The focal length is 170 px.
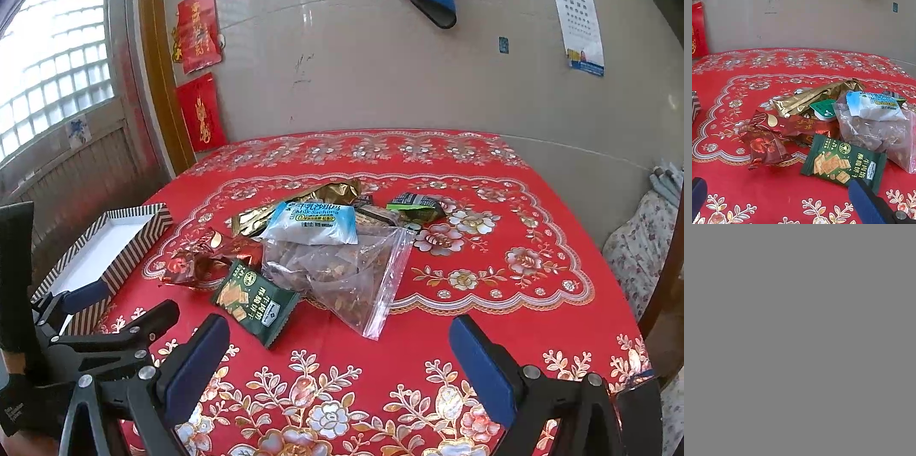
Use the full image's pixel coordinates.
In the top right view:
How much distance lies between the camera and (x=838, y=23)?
63.5 centimetres

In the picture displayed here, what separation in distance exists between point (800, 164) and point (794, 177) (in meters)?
0.02

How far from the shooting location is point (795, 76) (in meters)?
0.41

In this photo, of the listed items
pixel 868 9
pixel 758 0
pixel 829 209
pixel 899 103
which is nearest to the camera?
pixel 829 209

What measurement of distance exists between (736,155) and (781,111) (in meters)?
0.11

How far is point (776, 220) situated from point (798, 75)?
1.129 feet

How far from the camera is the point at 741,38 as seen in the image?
2.050 feet

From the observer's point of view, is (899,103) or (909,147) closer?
(909,147)

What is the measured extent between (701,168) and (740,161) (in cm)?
5.1

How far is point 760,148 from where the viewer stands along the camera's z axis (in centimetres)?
17.2

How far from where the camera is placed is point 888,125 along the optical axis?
0.652 ft

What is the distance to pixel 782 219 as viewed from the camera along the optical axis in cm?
13.5

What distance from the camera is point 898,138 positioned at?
194mm

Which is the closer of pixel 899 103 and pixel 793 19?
pixel 899 103

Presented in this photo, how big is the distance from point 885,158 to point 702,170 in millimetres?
224

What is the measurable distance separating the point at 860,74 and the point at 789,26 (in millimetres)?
358

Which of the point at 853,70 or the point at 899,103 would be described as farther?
the point at 853,70

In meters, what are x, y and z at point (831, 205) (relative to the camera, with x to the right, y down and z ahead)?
(0.032, 0.095, 0.153)

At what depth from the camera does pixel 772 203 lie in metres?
0.15

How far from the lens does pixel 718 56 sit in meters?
0.58

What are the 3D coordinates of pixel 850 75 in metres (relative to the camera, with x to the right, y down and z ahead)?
(0.132, -0.103, 0.450)

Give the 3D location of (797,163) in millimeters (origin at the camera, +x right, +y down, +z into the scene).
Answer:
(-7, 62, 195)

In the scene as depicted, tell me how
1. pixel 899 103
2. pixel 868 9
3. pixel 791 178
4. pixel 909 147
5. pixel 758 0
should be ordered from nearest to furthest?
pixel 791 178, pixel 909 147, pixel 899 103, pixel 758 0, pixel 868 9
